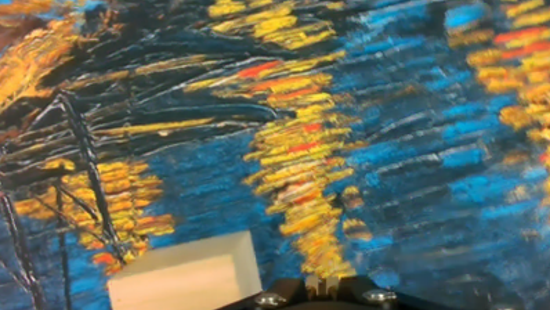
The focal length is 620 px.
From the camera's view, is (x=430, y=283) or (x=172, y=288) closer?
(x=172, y=288)

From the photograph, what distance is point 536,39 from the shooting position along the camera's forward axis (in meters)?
0.33

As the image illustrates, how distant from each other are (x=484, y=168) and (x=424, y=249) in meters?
0.06

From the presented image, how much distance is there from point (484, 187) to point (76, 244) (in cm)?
23.3

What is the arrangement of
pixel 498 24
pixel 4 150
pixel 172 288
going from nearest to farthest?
pixel 172 288 < pixel 498 24 < pixel 4 150

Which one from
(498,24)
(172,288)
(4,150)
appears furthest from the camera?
(4,150)

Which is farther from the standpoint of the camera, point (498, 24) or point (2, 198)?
point (2, 198)

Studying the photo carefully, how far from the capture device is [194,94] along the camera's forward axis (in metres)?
0.36

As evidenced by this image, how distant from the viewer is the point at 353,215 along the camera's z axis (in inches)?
13.87

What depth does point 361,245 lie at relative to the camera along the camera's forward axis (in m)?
0.35

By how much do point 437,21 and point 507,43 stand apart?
1.62 inches

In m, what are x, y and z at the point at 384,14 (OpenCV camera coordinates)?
(0.061, -0.078, 0.341)

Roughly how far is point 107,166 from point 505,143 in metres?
0.23

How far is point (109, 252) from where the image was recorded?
368mm

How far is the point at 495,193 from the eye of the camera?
342mm

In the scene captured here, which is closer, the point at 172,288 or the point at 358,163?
the point at 172,288

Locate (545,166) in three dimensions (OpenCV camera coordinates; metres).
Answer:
(0.150, 0.007, 0.337)

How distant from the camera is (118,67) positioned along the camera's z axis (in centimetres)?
35.9

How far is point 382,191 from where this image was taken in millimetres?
349

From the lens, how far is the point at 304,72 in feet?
1.13

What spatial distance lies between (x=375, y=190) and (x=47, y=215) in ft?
0.61

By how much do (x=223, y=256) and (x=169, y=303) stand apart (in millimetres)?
34

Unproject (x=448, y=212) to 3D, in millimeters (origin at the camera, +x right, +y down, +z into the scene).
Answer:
(97, 32, 346)
